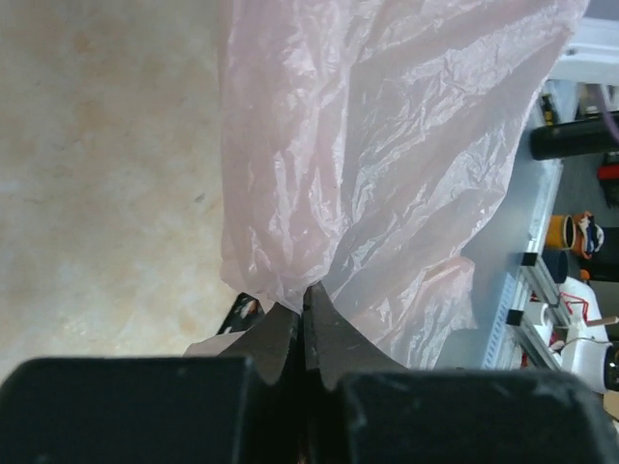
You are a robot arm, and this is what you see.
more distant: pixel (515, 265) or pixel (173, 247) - pixel (515, 265)
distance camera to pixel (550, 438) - 3.0 centimeters
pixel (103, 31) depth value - 28.7 centimeters
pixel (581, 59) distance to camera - 41.8 centimeters
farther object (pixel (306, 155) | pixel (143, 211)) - pixel (143, 211)
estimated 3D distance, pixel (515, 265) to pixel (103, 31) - 74.8 centimeters
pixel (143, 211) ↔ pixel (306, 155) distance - 22.2 centimeters
